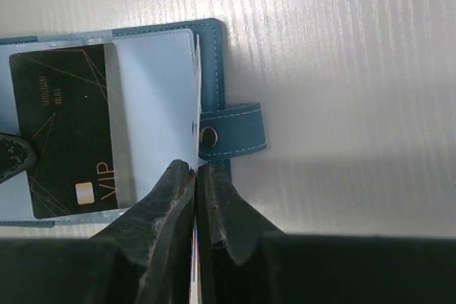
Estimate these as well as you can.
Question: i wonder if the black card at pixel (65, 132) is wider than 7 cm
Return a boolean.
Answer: False

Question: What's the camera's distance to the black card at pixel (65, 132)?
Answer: Around 0.207 m.

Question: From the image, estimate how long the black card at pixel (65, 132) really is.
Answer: Around 0.083 m.

